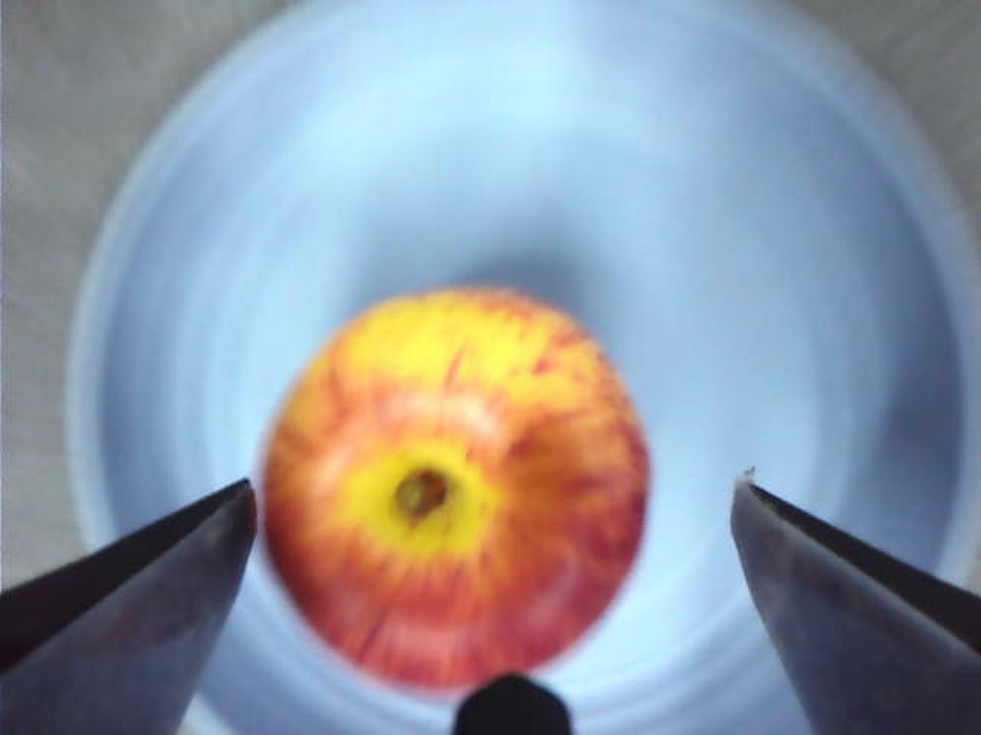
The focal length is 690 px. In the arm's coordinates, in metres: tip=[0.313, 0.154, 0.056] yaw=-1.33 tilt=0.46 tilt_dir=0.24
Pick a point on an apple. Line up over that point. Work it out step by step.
Apple: at (454, 483)
Where the gripper would land: (502, 498)
Gap right in the picture ≈ -0.007 m
Gap up in the picture ≈ 0.005 m
Picture right, in the arm's axes = (cos(yaw), sin(yaw)) = (cos(-1.33), sin(-1.33)) = (0.238, -0.971)
Picture up, in the arm's axes = (-sin(yaw), cos(yaw)) = (0.971, 0.238)
Move = gap right × picture right + gap up × picture up = -0.007 × (0.238, -0.971) + 0.005 × (0.971, 0.238) = (0.003, 0.008) m
Goal = tip + move = (0.313, 0.154) + (0.003, 0.008) = (0.316, 0.162) m
Distance to move = √(0.003² + 0.008²) = 0.009 m
Already lined up (within 0.02 m)? 0.009 < 0.02, so yes
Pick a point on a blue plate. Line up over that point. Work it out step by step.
Blue plate: at (736, 199)
Where the gripper would land: (502, 498)
Gap right in the picture ≈ 0.059 m
Gap up in the picture ≈ 0.072 m
Picture right, in the arm's axes = (cos(yaw), sin(yaw)) = (cos(-1.33), sin(-1.33)) = (0.238, -0.971)
Picture up, in the arm's axes = (-sin(yaw), cos(yaw)) = (0.971, 0.238)
Move = gap right × picture right + gap up × picture up = 0.059 × (0.238, -0.971) + 0.072 × (0.971, 0.238) = (0.084, -0.040) m
Goal = tip + move = (0.313, 0.154) + (0.084, -0.040) = (0.397, 0.114) m
Distance to move = √(0.084² + (-0.040)²) = 0.093 m
Already lined up (within 0.02 m)? 0.093 ≥ 0.02, so no
